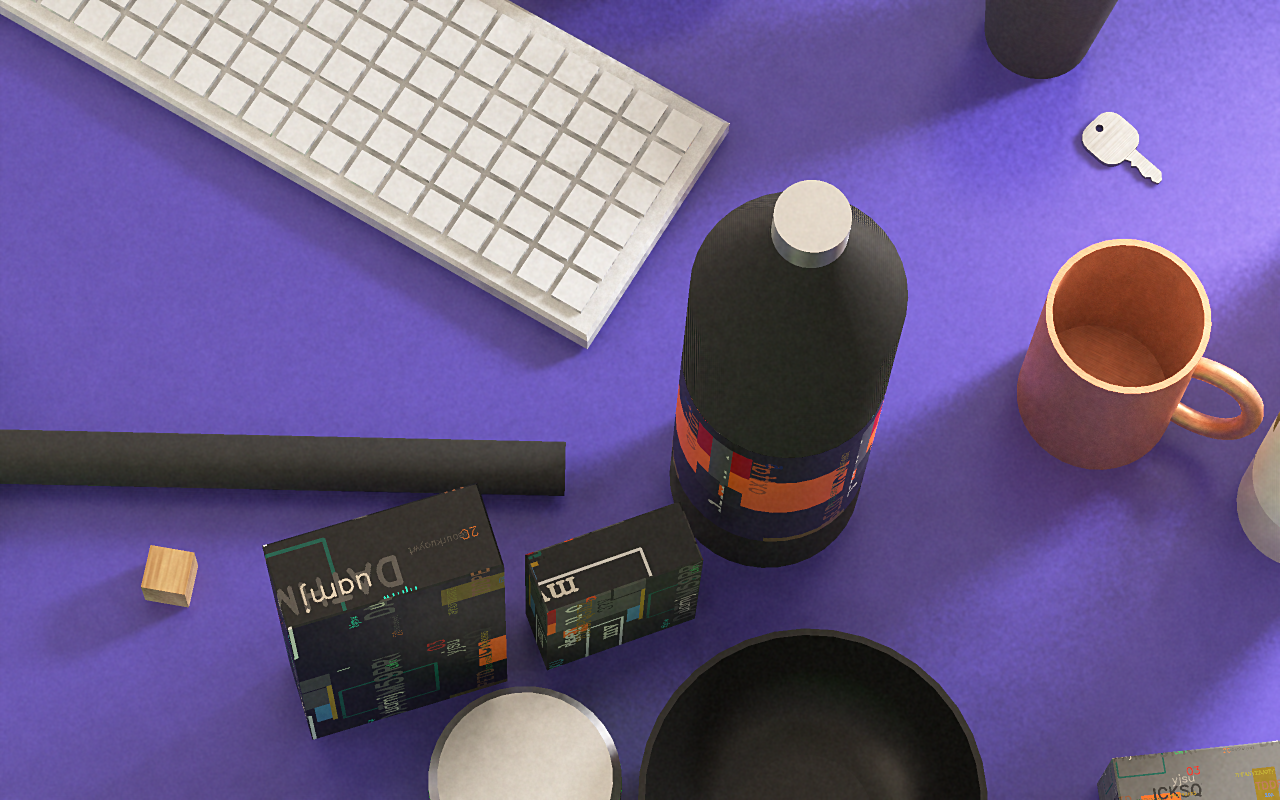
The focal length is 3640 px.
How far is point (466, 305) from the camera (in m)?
1.705
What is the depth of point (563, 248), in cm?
169.7
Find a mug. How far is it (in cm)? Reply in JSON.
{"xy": [1124, 342], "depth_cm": 170.3}
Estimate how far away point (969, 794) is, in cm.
159.0
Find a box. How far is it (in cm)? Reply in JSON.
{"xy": [392, 609], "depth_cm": 148.5}
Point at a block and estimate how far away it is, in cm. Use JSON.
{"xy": [169, 576], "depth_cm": 163.5}
